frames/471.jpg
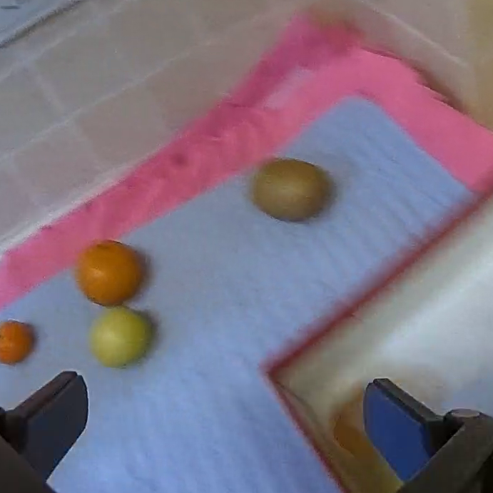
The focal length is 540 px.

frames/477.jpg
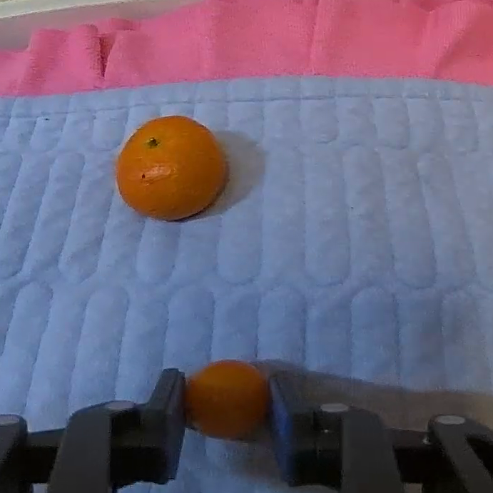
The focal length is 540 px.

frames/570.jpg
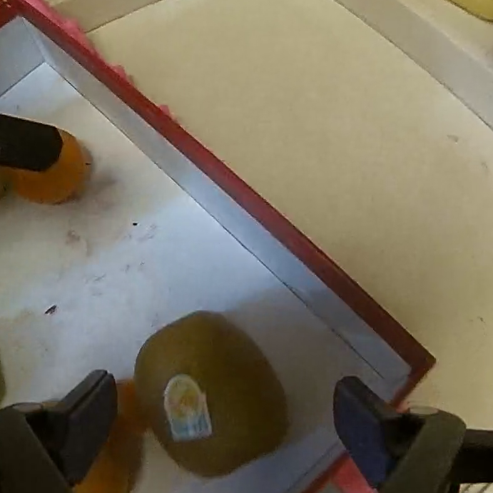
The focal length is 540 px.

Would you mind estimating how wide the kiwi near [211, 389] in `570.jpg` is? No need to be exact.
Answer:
Around 53 mm
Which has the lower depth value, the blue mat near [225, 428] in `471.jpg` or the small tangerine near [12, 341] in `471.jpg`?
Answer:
The blue mat
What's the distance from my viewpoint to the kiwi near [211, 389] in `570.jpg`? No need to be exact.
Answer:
Around 191 mm
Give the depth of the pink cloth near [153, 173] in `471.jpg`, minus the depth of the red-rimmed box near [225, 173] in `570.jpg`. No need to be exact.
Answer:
304 mm
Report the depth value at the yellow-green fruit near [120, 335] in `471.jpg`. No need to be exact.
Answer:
Around 396 mm
